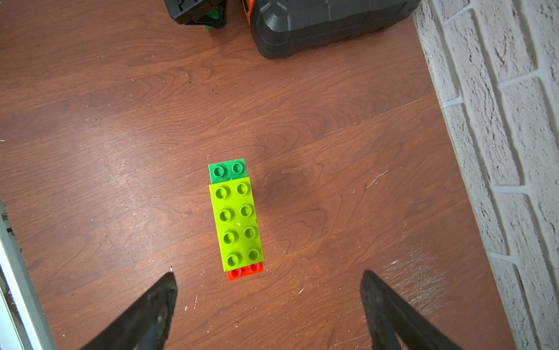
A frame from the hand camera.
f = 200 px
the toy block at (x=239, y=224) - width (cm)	3
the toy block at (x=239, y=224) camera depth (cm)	15
